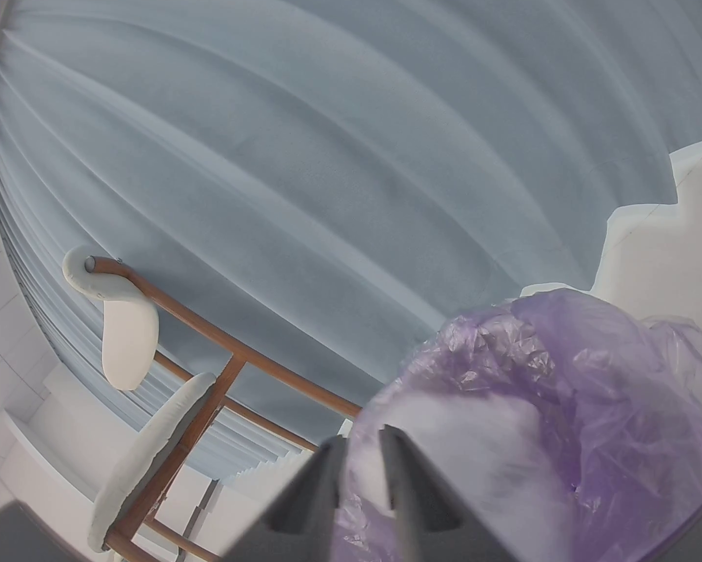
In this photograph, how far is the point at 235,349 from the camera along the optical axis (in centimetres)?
44.0

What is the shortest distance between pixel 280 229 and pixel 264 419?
55.1 cm

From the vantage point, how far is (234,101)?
0.323m

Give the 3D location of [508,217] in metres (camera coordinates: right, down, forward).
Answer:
(0.208, -0.089, 0.299)

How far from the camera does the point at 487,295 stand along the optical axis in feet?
1.232

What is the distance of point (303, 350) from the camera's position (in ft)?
1.877

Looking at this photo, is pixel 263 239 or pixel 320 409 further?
pixel 320 409

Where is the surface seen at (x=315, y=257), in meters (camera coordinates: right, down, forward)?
(-0.063, -0.044, 0.456)

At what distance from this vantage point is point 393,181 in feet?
1.163

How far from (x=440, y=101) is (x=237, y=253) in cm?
37.8

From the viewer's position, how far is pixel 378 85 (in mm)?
245

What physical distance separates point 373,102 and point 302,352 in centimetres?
50.3

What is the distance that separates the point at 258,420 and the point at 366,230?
2.070ft

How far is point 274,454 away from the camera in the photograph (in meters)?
0.951

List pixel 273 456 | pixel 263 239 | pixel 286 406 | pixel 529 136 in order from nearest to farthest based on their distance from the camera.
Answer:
pixel 529 136 → pixel 263 239 → pixel 286 406 → pixel 273 456

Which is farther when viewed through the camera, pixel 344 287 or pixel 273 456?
pixel 273 456

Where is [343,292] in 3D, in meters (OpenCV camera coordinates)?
(-0.013, 0.020, 0.459)

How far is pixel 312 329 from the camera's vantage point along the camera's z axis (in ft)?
1.448

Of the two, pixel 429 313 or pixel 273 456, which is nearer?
pixel 429 313

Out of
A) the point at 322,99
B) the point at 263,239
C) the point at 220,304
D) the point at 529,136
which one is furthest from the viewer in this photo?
the point at 220,304

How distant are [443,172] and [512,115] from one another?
116 mm

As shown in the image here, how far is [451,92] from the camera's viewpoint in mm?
223

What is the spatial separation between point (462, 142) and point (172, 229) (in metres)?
0.474
